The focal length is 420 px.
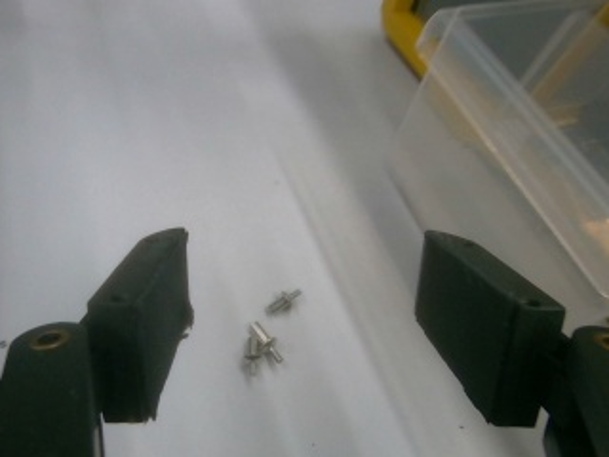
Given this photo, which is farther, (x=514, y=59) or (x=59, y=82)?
(x=59, y=82)

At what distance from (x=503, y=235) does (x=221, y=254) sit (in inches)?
4.81

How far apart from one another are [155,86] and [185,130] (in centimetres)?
4.2

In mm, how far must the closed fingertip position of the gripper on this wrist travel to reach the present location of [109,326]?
58

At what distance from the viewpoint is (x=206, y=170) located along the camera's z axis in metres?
0.226

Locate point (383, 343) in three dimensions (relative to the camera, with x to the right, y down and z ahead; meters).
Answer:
(0.036, 0.053, 0.195)

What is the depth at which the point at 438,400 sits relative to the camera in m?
0.187

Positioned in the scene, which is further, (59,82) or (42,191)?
(59,82)

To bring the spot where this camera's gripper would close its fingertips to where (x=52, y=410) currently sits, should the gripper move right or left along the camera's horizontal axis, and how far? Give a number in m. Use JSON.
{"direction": "left", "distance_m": 0.029}

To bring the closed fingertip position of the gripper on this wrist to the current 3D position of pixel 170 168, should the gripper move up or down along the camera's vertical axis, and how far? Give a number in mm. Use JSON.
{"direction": "up", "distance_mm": 39}

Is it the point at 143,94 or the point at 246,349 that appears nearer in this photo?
the point at 246,349

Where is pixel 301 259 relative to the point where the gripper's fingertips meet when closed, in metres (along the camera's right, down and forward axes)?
(0.000, 0.009, 0.097)

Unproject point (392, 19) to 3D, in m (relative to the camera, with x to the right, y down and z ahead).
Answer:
(0.063, -0.151, 0.306)

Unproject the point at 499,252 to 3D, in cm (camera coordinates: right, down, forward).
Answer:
(7.5, 0.9, 16.9)

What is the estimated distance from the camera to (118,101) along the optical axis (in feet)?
0.785

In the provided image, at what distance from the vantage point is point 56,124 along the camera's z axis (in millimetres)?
221

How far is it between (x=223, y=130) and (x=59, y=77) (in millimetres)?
108

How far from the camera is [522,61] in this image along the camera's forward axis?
20.3 centimetres

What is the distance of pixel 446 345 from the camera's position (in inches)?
3.47

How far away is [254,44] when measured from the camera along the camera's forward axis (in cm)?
29.4

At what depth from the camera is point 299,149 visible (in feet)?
0.817

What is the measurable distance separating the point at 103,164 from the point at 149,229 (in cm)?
4.9

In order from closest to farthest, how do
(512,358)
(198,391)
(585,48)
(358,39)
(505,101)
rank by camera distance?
(512,358)
(505,101)
(198,391)
(585,48)
(358,39)

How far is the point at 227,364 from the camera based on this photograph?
0.174 metres

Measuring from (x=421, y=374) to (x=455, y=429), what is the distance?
0.025 meters

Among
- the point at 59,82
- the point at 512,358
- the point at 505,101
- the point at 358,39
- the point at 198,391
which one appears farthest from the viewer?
the point at 358,39

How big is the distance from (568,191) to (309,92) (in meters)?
0.187
